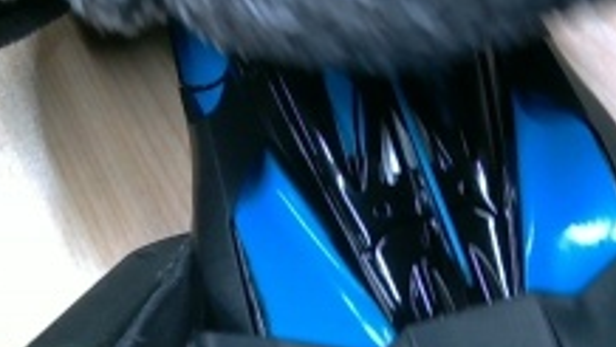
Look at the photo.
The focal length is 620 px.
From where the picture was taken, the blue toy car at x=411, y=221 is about 7.4 centimetres away.
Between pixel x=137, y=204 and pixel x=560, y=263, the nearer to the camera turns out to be pixel x=560, y=263.
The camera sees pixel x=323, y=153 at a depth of 8.0 centimetres.
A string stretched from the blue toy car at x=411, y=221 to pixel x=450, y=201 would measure 0.5 centimetres.
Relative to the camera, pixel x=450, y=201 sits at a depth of 7.4 centimetres.
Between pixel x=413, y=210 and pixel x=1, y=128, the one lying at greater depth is pixel x=1, y=128.
